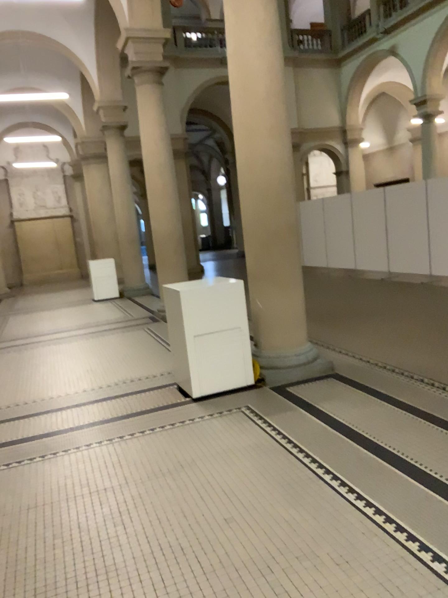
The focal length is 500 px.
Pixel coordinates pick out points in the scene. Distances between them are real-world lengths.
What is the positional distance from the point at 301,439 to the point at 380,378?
1.32 metres

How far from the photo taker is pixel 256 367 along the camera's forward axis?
4.73 meters

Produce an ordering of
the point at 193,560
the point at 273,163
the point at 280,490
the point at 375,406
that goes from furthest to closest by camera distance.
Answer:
1. the point at 273,163
2. the point at 375,406
3. the point at 280,490
4. the point at 193,560

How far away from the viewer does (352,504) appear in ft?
8.41

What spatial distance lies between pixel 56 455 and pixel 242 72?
11.5ft

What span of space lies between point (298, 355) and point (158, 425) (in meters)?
1.57

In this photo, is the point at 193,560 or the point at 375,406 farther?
the point at 375,406

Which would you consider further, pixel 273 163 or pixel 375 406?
pixel 273 163

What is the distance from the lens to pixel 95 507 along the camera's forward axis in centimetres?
283

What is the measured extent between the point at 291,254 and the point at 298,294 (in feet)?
1.28

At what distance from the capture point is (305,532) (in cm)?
238

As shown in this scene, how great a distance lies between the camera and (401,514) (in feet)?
7.99

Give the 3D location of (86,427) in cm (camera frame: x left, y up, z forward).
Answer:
(112, -105, 404)

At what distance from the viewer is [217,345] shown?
4.44m

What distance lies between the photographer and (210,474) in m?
3.05

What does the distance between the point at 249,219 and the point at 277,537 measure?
9.52 ft

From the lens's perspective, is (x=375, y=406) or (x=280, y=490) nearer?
(x=280, y=490)

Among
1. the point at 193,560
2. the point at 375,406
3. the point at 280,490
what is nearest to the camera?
the point at 193,560

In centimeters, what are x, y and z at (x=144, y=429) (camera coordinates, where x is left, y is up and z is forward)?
(62, -103, 387)

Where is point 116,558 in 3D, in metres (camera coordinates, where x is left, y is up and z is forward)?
(0.51, -1.23, 2.35)

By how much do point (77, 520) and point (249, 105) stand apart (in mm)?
3539

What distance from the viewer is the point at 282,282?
4680mm

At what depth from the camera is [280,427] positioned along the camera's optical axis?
11.8ft
